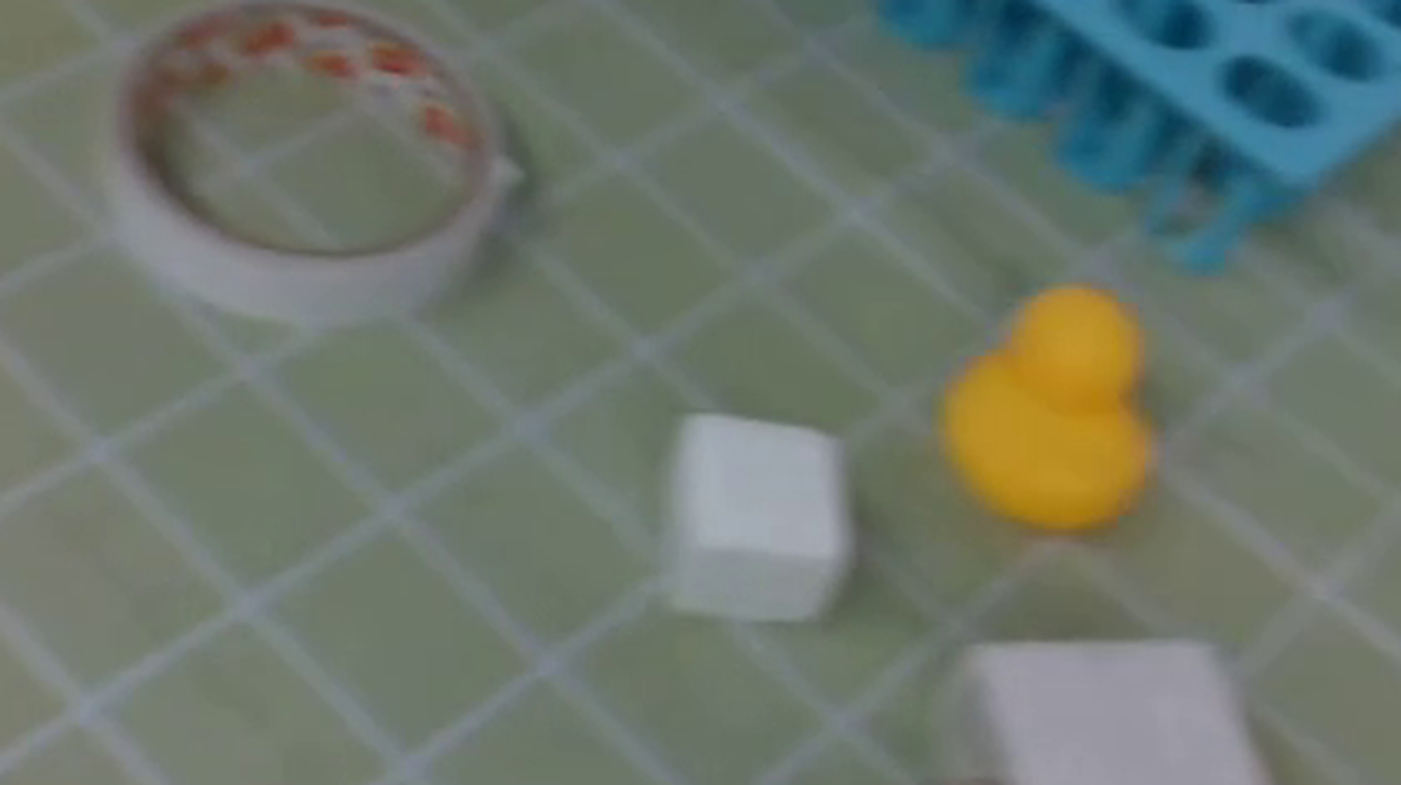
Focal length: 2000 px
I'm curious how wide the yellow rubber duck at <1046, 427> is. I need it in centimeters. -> Roughly 5.1 cm.
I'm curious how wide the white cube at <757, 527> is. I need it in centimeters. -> Roughly 3.9 cm.
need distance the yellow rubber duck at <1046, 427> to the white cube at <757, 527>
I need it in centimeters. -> It comes to 8.4 cm.
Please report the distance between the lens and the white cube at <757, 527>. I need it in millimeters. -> That's 427 mm.
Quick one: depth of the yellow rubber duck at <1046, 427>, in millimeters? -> I'd estimate 468 mm.
